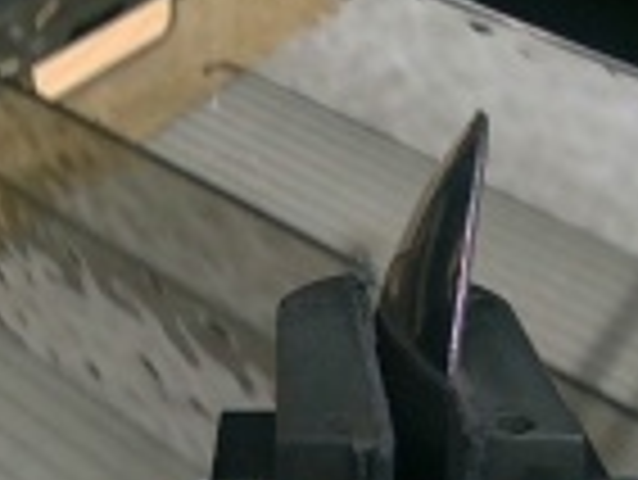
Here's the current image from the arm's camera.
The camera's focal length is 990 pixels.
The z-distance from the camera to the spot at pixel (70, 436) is 304 millimeters.
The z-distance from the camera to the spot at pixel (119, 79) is 413 millimeters.
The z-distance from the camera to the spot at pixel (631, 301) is 377 millimeters.
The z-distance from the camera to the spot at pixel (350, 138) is 438 millimeters.
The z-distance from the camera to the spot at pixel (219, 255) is 299 millimeters.
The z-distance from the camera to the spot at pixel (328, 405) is 83 millimeters.
